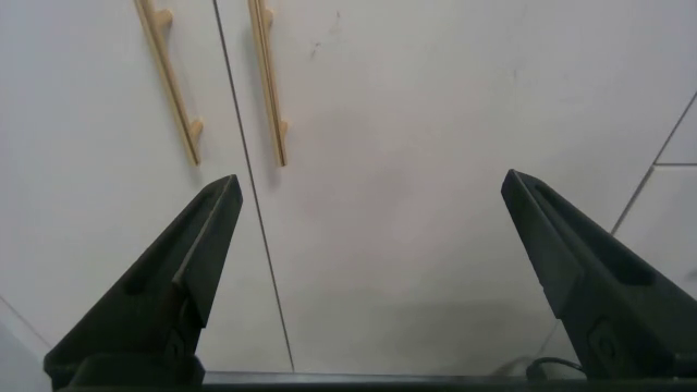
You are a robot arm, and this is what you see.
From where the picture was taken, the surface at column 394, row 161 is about 33.5 cm away.
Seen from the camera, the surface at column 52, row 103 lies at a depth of 30.3 cm.
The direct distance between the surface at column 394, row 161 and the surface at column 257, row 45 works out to 15.6 cm.
